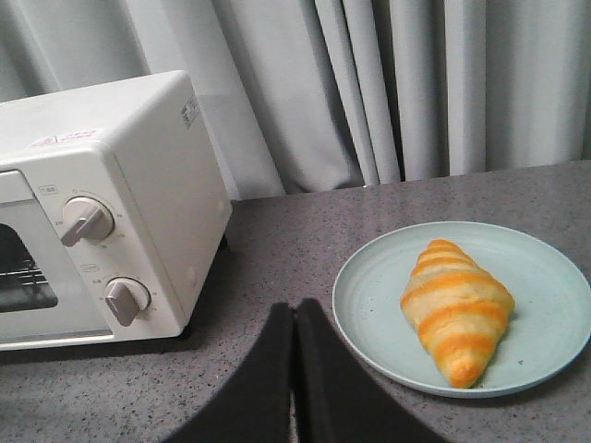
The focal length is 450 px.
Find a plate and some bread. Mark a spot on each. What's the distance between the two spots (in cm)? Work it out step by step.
Plate: pixel (548, 331), depth ≈ 33.6 cm
Bread: pixel (458, 308), depth ≈ 32.5 cm
Offset in the image plane ≈ 7.3 cm
Depth offset = 33.6 - 32.5 = 1.1 cm
Straight-line distance = √(offset in the image plane² + depth offset²) = √(7.3² + 1.1²) = 7.4 cm
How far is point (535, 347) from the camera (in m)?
0.33
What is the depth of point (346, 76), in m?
0.54
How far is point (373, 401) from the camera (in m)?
0.07
